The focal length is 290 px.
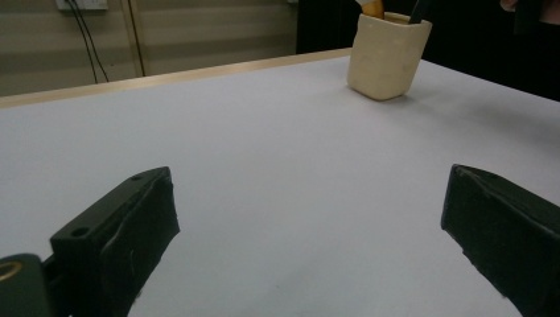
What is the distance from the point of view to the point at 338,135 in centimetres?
34.1

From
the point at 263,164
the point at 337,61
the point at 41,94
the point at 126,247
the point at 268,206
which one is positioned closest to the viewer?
the point at 126,247

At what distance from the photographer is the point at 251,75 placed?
47.4 centimetres

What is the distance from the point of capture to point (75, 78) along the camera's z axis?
1.233 m

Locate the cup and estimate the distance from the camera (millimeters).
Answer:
[386, 56], 391 millimeters

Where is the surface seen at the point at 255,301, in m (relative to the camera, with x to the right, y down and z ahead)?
(-0.015, 0.086, 0.173)

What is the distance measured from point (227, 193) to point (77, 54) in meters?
1.332

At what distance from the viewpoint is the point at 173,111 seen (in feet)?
1.167

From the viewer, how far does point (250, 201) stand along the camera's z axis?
24.1 centimetres

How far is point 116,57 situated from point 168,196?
148.8 centimetres

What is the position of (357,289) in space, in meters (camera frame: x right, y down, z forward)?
(0.050, 0.085, 0.184)

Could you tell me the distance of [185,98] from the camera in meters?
0.388

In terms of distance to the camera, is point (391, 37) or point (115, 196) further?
point (391, 37)

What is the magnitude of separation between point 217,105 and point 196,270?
0.794ft

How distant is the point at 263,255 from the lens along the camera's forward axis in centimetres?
19.9

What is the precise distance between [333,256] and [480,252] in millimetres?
133

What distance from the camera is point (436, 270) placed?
20.1 cm

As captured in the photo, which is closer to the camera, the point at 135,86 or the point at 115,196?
the point at 115,196
